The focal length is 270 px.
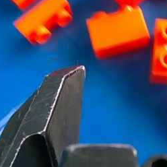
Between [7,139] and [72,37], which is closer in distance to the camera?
[7,139]

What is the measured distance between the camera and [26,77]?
6.26 inches

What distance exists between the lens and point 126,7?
144 mm

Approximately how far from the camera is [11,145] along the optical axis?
0.064 meters

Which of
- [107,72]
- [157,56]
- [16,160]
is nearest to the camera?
[16,160]

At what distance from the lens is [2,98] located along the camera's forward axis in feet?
0.519

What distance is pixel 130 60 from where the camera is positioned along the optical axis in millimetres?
152

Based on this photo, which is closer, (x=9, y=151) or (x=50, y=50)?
(x=9, y=151)

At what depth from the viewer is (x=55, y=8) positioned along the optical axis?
0.493 feet

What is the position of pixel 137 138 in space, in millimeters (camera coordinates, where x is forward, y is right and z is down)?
(142, 29, 30)

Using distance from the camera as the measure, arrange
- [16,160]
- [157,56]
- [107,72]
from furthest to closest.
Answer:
[107,72] → [157,56] → [16,160]

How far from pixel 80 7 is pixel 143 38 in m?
0.048

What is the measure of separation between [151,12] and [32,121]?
0.380 ft

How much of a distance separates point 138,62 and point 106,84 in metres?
0.022

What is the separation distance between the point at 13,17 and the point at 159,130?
0.110m

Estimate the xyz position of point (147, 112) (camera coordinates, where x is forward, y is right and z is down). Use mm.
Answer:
(144, 35, 16)

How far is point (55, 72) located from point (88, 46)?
71mm

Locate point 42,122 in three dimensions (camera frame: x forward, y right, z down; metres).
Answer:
(0.067, -0.009, 0.009)

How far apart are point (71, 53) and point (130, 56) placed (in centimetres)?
3.4

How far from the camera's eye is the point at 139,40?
0.140 metres

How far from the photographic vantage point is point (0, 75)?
162 millimetres

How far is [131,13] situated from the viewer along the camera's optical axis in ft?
0.466
